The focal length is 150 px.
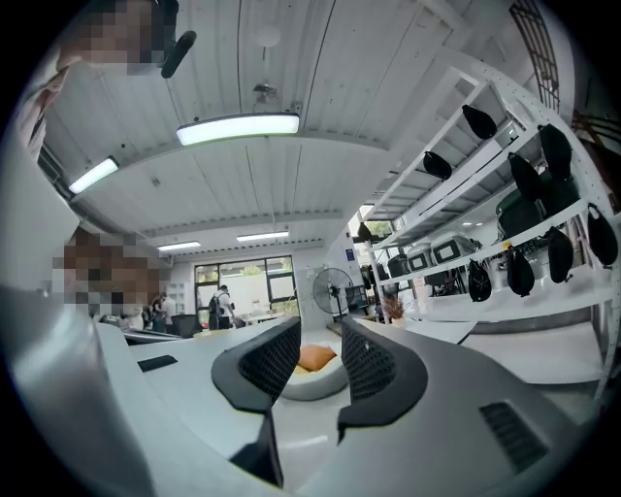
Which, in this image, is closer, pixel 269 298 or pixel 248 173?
pixel 248 173

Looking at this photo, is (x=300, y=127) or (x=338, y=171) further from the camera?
(x=338, y=171)

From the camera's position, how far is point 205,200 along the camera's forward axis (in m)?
2.214

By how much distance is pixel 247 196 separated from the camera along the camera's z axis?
2.442 metres

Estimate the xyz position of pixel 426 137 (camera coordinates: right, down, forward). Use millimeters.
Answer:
(2367, -2388, 2296)

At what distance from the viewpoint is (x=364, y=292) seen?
187.38 inches

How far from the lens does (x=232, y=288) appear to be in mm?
4331

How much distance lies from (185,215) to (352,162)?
11.144 ft

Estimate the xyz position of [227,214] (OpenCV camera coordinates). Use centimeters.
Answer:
(-189.1, -69.0, 275.4)

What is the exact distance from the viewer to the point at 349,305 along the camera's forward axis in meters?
4.386

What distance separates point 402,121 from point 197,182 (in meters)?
3.101

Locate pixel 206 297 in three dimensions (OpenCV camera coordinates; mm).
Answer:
(-3684, 1675, 4017)

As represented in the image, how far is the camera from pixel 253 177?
2.074m

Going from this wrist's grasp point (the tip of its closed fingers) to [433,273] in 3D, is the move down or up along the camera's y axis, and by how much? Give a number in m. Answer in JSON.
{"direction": "down", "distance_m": 0.155}

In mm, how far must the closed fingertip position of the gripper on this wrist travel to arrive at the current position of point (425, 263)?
1487

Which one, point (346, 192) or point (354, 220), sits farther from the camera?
point (354, 220)

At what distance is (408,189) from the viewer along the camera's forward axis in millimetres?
1368

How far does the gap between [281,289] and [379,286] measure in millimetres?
3709

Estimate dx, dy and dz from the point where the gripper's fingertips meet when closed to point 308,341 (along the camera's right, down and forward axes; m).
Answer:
(-0.214, 2.115, 2.917)

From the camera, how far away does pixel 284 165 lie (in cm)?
200.7

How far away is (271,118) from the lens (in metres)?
1.056

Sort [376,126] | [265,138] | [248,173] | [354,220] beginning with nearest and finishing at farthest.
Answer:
[265,138], [376,126], [248,173], [354,220]

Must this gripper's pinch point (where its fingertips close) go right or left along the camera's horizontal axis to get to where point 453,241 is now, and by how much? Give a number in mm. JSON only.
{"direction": "right", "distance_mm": 1059}

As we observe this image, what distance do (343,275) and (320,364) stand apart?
1.487 m

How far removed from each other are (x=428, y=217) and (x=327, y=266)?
4.141 m

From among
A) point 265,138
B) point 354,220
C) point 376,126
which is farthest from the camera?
point 354,220

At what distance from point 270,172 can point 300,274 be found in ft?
10.731
